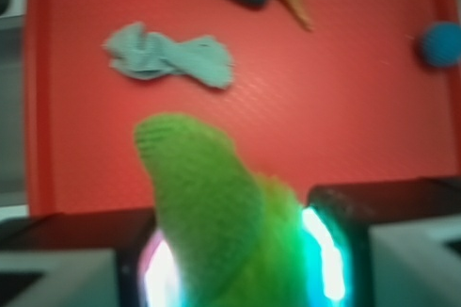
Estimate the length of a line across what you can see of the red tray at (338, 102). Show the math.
Physical size ≈ 35.2 cm
Edge pixels: (26, 77), (414, 53)
Size in the image = sqrt((414 - 26)^2 + (77 - 53)^2) = 389 px
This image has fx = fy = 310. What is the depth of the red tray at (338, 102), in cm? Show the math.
Distance = focal length * physical size / size in the image = 310 * 35.2 / 389 = 28.1 cm
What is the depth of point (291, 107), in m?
0.279
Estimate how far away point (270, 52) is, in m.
0.281
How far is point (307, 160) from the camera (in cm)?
27.6
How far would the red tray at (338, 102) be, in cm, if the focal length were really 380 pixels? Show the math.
Distance = focal length * physical size / size in the image = 380 * 35.2 / 389 = 34.4 cm
